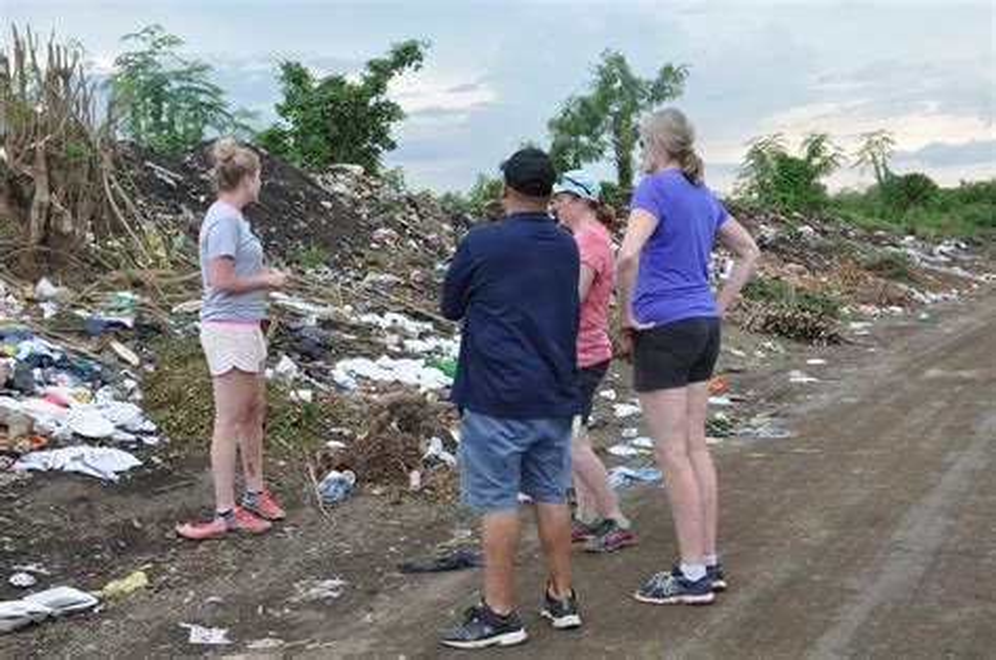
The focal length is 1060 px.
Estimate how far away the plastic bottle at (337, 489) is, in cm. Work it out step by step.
Edges: (317, 485), (354, 485)
Real size ≈ 20.5 cm
Size in the image = 354 - 317 = 37 px
Depth = focal length · real size / size in the image = 1060 · 20.5 / 37 = 587.3 cm
